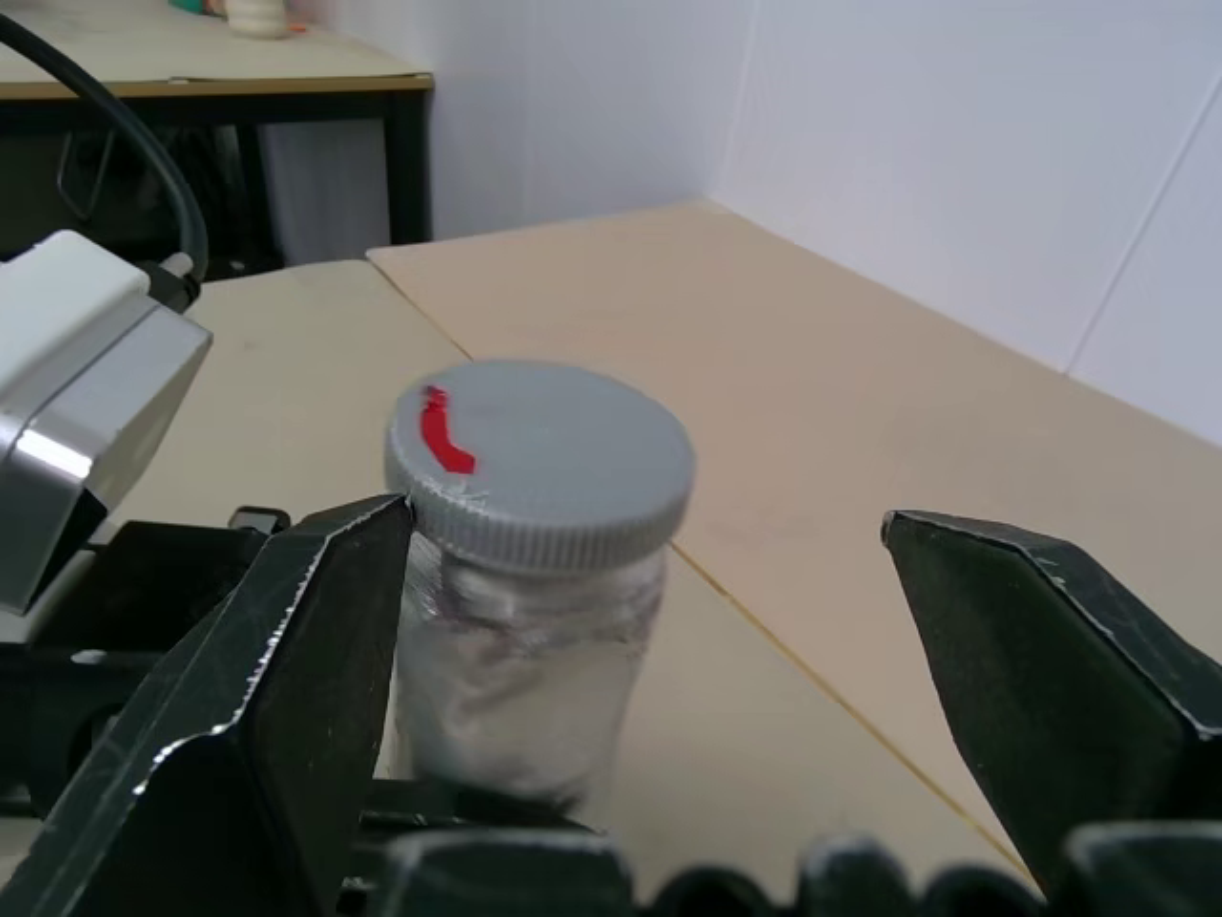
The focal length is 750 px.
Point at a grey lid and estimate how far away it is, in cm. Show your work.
Position in the image: (579, 486)
Edge pixels: (386, 451), (689, 485)
Size in the image = √((689 - 386)² + (485 - 451)²) = 305 px
Physical size ≈ 4.2 cm
Distance from the camera = focal length · physical size / size in the image = 750 · 4.2 / 305 = 10.3 cm
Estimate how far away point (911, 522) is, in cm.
9.5
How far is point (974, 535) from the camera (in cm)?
8.1
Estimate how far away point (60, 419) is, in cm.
9.7
